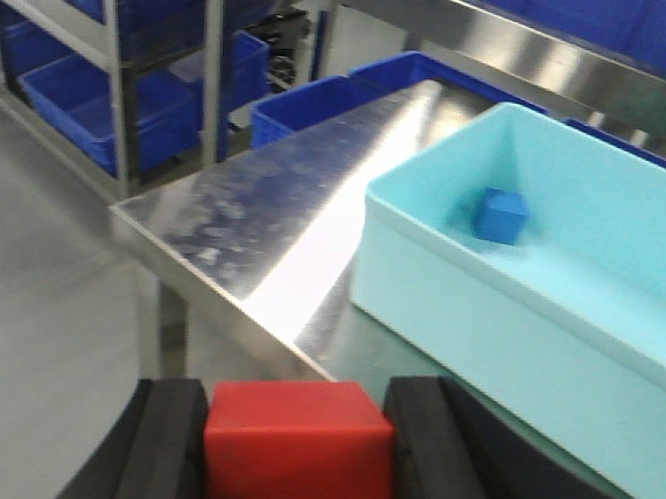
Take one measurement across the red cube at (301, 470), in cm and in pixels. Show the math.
Real size ~ 3.3 cm
Endpoints: (208, 470), (391, 470)
Size in pixels = 391 - 208 = 183 px
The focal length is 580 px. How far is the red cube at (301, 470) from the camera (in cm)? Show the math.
Depth = focal length * real size / size in pixels = 580 * 3.3 / 183 = 10.5 cm
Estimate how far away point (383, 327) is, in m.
0.43
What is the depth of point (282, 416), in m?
0.11
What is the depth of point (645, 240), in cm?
48.8
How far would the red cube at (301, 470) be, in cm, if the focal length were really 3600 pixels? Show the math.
Depth = focal length * real size / size in pixels = 3600 * 3.3 / 183 = 64.9 cm
